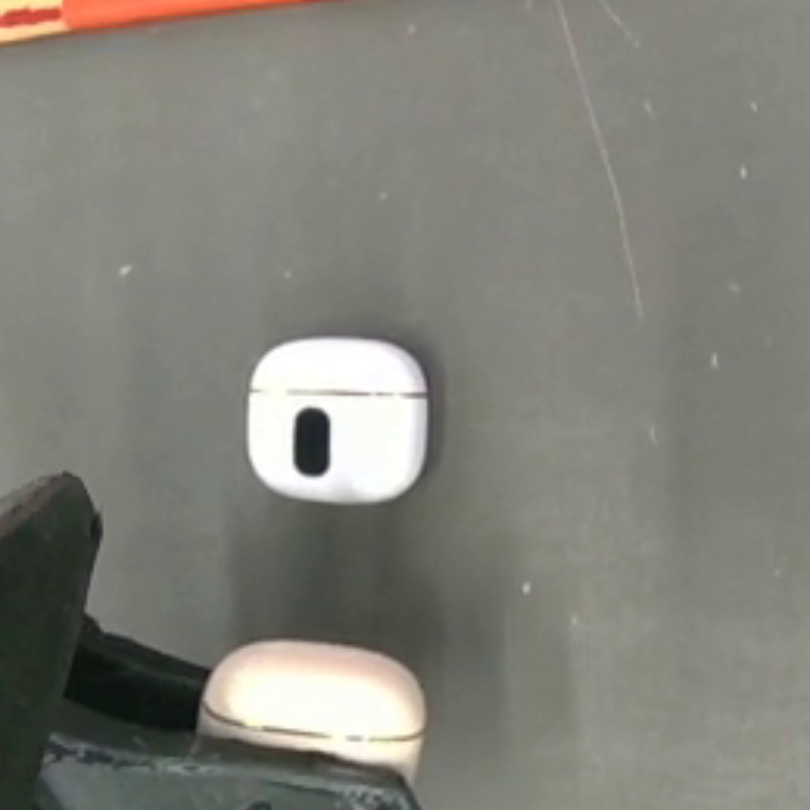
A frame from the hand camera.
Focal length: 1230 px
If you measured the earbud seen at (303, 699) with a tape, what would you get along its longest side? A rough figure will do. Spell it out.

Five centimetres.

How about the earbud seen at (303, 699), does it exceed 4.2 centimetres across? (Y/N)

N.

